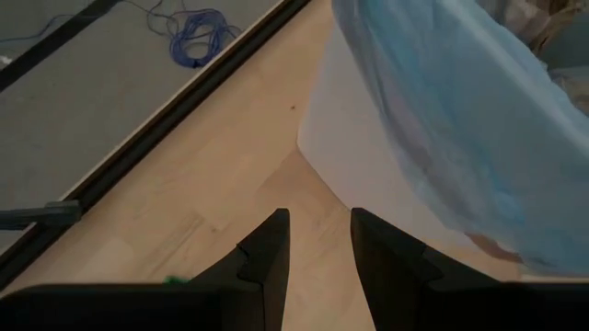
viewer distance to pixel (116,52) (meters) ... 1.289
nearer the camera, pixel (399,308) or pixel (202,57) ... pixel (399,308)
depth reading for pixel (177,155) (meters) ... 0.368
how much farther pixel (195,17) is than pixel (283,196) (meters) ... 1.015
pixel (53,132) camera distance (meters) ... 1.170
